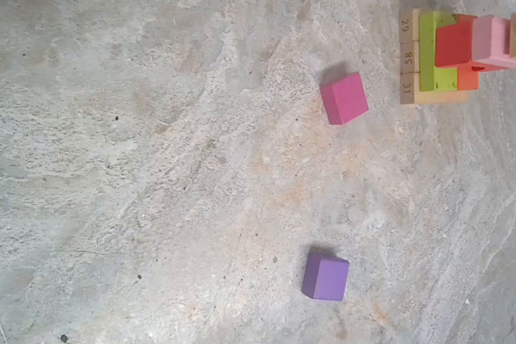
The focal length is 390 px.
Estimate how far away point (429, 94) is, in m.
0.340
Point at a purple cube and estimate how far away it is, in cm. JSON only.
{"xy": [327, 269], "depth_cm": 29.5}
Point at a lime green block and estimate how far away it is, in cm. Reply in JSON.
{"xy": [436, 79], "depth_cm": 32.5}
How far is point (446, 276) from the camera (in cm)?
39.0
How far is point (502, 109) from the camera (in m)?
0.425
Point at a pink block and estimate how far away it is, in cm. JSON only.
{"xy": [346, 101], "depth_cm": 29.7}
